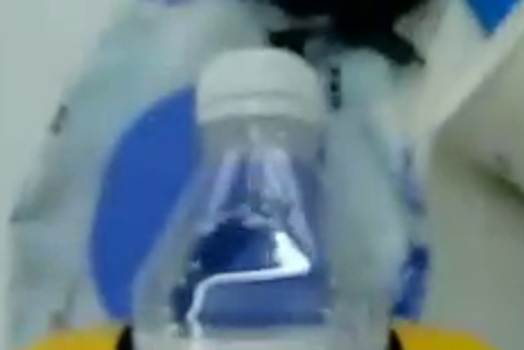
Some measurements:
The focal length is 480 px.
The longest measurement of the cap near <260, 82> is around 0.030 meters.
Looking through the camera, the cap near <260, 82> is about 0.111 meters away.
